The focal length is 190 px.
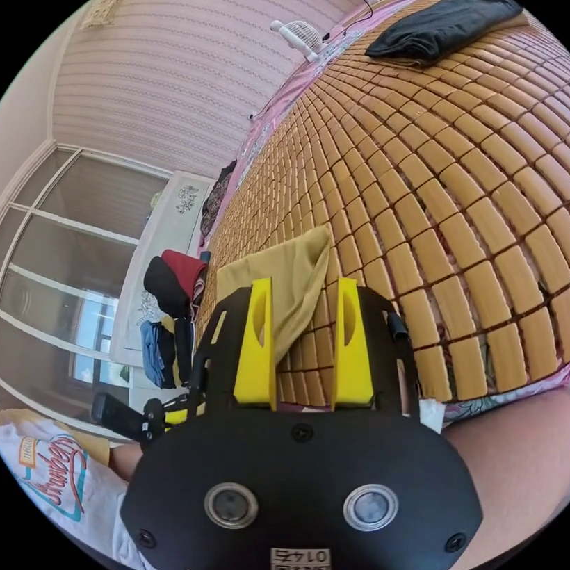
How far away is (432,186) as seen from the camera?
107 millimetres

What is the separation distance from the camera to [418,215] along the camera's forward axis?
0.12 m

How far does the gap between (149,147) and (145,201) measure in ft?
1.82

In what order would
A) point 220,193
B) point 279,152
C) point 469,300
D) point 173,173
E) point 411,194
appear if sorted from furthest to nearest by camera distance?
point 173,173 → point 220,193 → point 279,152 → point 411,194 → point 469,300

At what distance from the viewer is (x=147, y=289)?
866mm

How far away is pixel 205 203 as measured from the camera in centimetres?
141.2

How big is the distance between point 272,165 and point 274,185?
106mm

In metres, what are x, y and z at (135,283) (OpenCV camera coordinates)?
(-1.054, -0.004, 1.155)

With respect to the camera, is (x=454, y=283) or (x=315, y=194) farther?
(x=315, y=194)

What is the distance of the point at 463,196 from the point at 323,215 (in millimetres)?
151

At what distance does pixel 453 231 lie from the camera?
93 millimetres

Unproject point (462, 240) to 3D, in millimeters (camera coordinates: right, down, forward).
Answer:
(110, -27, 87)

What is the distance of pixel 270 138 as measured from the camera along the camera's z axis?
1.917ft

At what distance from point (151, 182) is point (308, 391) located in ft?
7.82

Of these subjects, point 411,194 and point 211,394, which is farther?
point 411,194

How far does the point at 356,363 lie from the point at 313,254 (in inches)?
5.97

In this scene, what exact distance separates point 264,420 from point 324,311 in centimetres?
14.1

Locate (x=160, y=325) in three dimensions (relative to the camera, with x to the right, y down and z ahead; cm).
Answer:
(-54.1, 17.7, 74.7)

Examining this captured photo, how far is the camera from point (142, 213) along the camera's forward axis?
1.54 meters

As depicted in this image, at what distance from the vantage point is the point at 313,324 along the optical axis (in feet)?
0.63

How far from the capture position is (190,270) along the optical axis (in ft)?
2.74

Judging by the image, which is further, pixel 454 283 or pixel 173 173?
pixel 173 173

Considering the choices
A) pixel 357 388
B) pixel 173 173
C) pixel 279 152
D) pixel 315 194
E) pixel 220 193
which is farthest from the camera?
pixel 173 173
